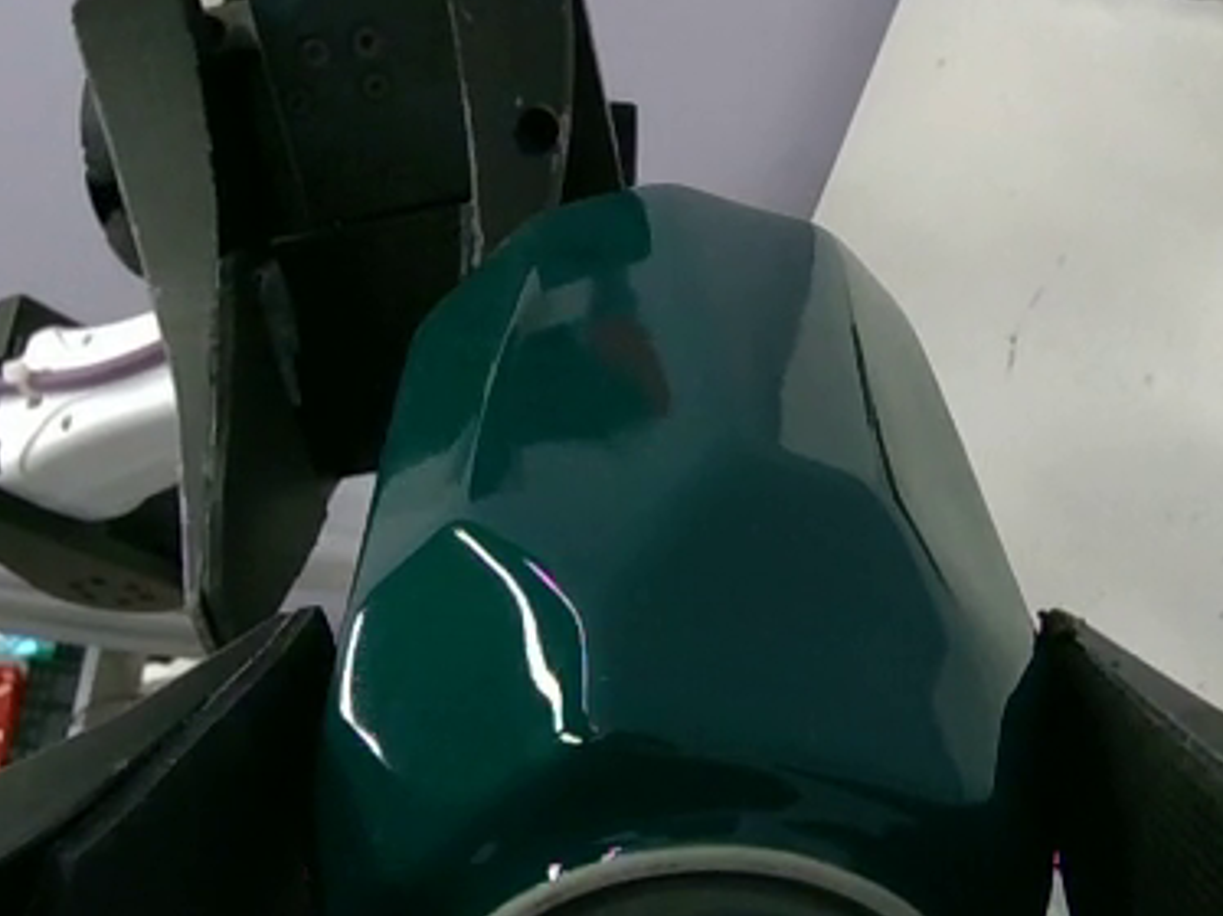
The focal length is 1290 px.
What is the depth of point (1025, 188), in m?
0.661
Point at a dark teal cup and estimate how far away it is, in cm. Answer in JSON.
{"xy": [685, 858], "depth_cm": 9.6}
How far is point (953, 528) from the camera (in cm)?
13.3
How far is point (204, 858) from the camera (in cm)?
9.0
